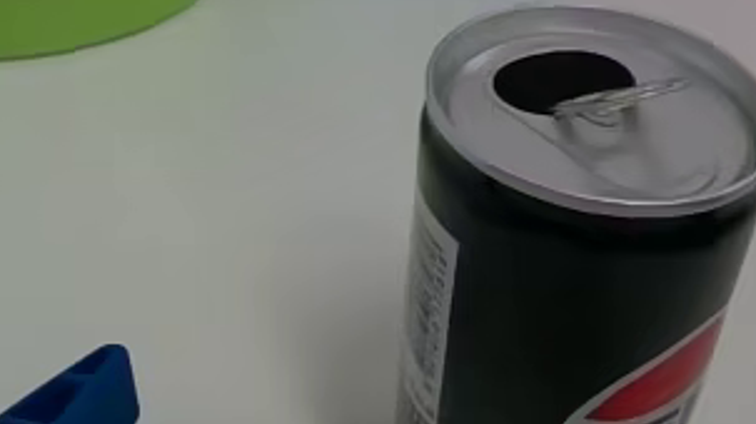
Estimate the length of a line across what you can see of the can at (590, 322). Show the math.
Actual size ≈ 4.8 cm
Opposite edges: (406, 302), (716, 337)
Apparent size = √((716 − 406)² + (337 − 302)²) = 312 px
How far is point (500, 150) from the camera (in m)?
0.132
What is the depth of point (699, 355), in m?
0.148
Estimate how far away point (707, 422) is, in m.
0.222
